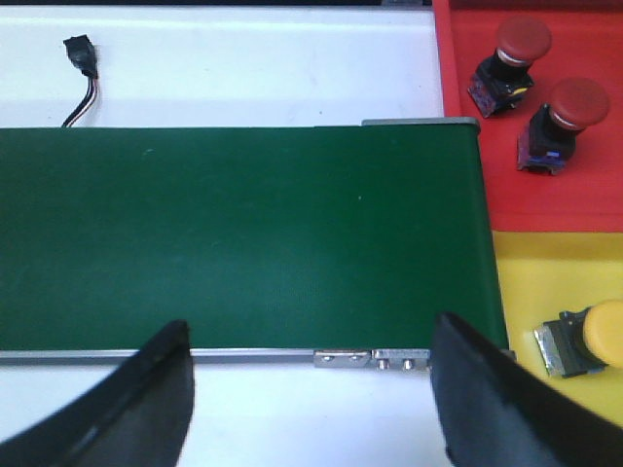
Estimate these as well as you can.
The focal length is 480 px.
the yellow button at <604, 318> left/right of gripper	right
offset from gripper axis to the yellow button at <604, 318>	right: 6.2 in, down: 2.8 in
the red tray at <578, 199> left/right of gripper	right
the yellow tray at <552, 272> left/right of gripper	right
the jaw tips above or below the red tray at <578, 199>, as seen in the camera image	below
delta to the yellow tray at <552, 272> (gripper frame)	right: 6.8 in, down: 3.4 in, forward: 8.6 in
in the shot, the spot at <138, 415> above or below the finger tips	below
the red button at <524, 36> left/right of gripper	right
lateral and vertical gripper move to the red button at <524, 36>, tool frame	right: 5.7 in, up: 2.9 in
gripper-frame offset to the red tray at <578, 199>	right: 8.0 in, down: 1.7 in, forward: 10.1 in
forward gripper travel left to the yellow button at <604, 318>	5.2 in
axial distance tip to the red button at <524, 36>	10.3 in
